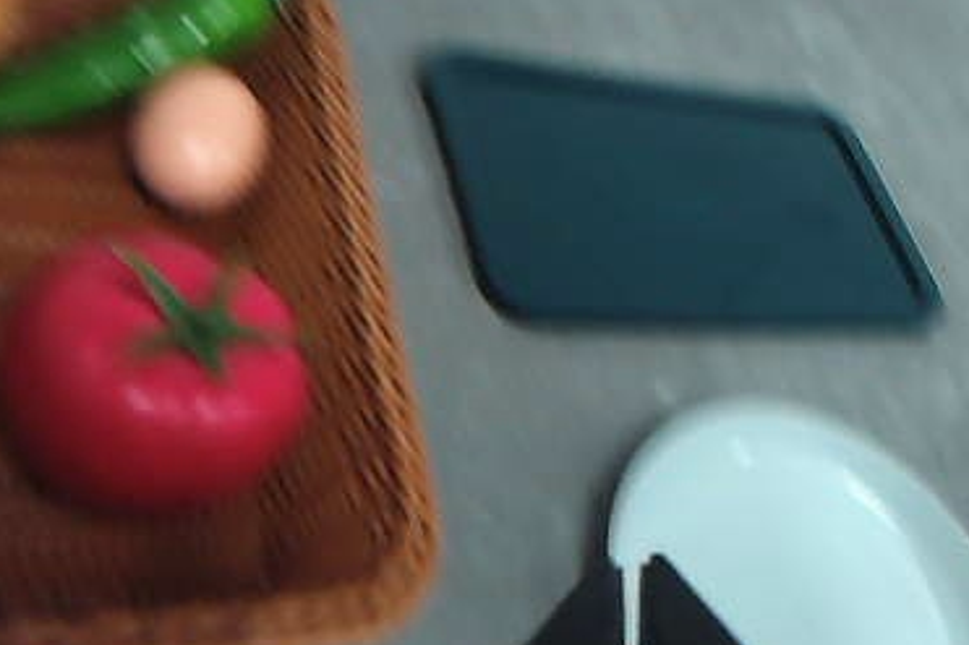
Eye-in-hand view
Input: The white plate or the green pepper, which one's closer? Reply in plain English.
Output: In the comparison between the green pepper and the white plate, the closer to the camera is the green pepper.
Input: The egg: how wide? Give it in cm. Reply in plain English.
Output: The true width of the egg is 4.7 centimetres.
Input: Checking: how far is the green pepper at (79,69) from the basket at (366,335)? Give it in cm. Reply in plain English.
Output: The real-world distance between the green pepper and the basket is approximately 14.7 centimetres.
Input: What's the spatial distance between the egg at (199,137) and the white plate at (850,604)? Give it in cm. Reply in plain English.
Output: The distance of the egg from the white plate is about 30.5 centimetres.
